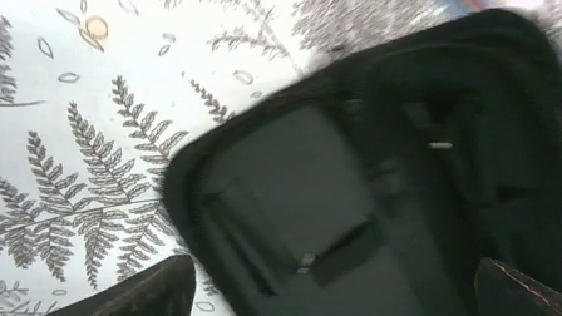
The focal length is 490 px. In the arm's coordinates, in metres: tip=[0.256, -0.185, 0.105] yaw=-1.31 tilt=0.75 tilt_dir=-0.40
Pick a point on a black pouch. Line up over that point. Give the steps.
Black pouch: pixel (343, 211)
Spot straight below the gripper: (239, 196)
Offset right in the image ≈ 0.052 m
Offset up in the image ≈ -0.015 m
Image right, in the arm's axes = (cos(yaw), sin(yaw)) = (cos(-1.31), sin(-1.31)) = (0.258, -0.966)
Image up, in the arm's axes = (-sin(yaw), cos(yaw)) = (0.966, 0.258)
Move = offset right * image right + offset up * image up = 0.052 * (0.258, -0.966) + (-0.015) * (0.966, 0.258) = (-0.001, -0.054) m
Target = tip + move = (0.256, -0.185) + (-0.001, -0.054) = (0.255, -0.239) m
Distance to move = sqrt((-0.001)^2 + (-0.054)^2) = 0.054 m
Already lined up (within 0.02 m)? 0.054 >= 0.02, so no
